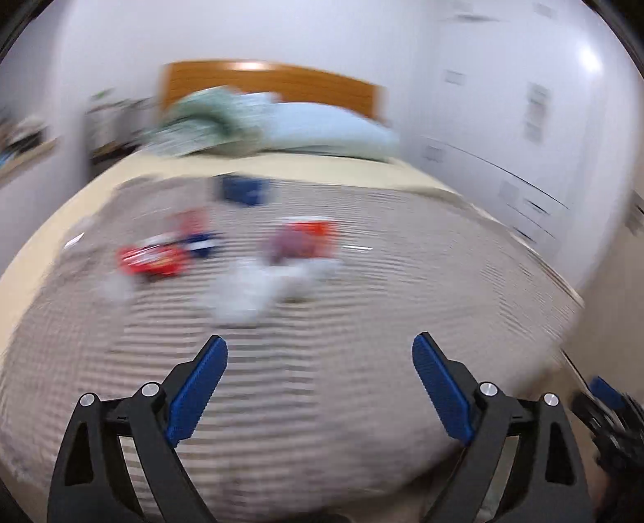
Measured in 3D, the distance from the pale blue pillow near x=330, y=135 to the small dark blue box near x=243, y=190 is 90.2 centimeters.
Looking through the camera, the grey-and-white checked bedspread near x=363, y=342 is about 26.2 centimeters away.
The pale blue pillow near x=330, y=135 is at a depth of 123.1 centimeters.
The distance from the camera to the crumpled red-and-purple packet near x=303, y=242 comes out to 34.8 centimeters.
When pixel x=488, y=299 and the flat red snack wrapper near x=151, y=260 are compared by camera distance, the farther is pixel x=488, y=299.
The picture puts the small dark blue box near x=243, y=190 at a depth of 52.4 centimeters.
